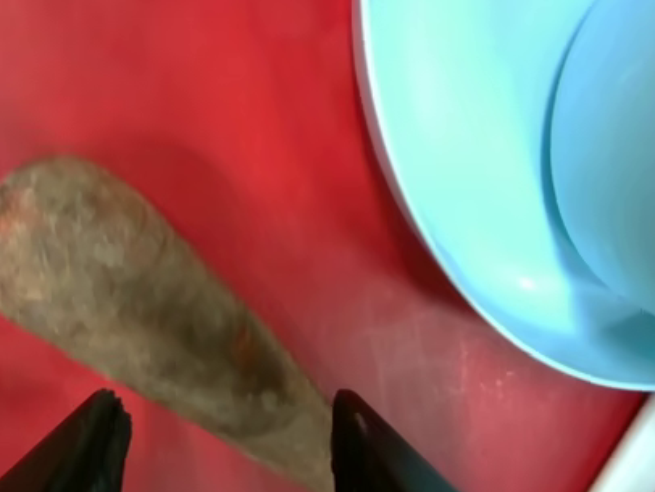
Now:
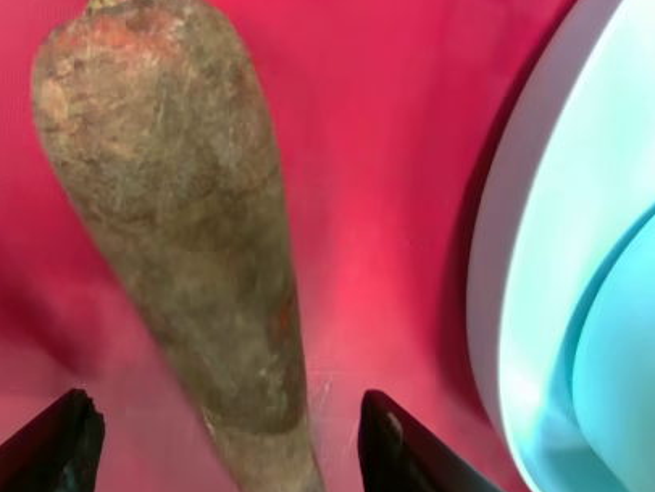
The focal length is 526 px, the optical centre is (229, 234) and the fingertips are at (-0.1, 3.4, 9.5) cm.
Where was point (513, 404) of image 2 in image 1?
[533, 300]
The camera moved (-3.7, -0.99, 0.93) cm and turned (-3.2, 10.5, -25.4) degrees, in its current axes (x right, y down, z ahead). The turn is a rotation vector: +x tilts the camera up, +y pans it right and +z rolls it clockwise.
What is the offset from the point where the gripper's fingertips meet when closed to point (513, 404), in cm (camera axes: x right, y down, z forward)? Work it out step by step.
Match in image 1: (533, 300)
Lens distortion: small
With the camera's turn undone = (533, 300) rotated by (3.2, -10.5, 25.4) degrees = (371, 361)
Parallax in x = 371 - 513 = -142 px
Pixels from centre = 371 - 229 = 142 px
Depth = (focal length × move right - pixels from centre × move ahead) / parallax = (526 × (-3.7) - 142 × 0.93) / (-142) = (-1946.2 - 132.06) / (-142) = -2078.26 / (-142) = 14.6 cm
Right of the camera = (x - centre x) × depth / focal length = (513 - 229) × 14.6 / 526 = 7.9 cm
Down from the camera = (y - centre y) × depth / focal length = (404 - 234) × 14.6 / 526 = 4.7 cm
From the fingertips = (right, down, depth) - fingertips = (7.9, 4.7, 14.6) - (-0.1, 3.4, 9.5) = (8.0, 1.3, 5.1) cm
Would the fingertips close on that exact spot? no
